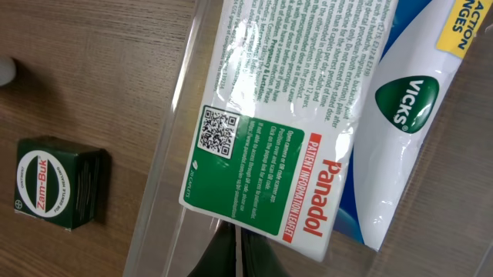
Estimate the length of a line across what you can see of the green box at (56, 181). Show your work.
True span ≈ 6.7 cm
Edge pixels: (16, 175), (97, 189)
Span in the image = √((97 − 16)² + (189 − 175)²) = 82 px
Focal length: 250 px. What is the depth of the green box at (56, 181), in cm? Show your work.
Distance from the camera = focal length × true span / span in the image = 250 × 6.7 / 82 = 20.4 cm
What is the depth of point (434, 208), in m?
0.157
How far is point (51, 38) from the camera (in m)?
0.224
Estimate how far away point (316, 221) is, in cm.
7.5
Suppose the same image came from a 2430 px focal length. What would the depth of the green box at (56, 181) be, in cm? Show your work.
Distance from the camera = focal length × true span / span in the image = 2430 × 6.7 / 82 = 198.5 cm
